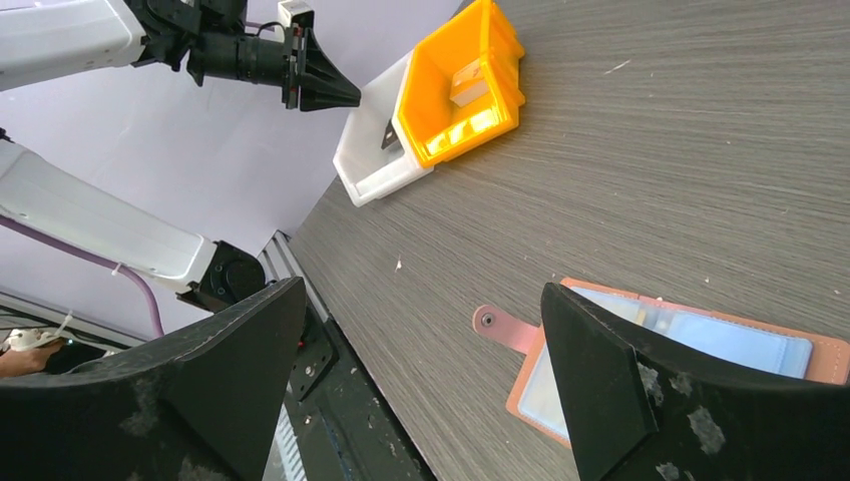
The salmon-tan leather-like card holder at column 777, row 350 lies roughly seven inches from the fingertips.
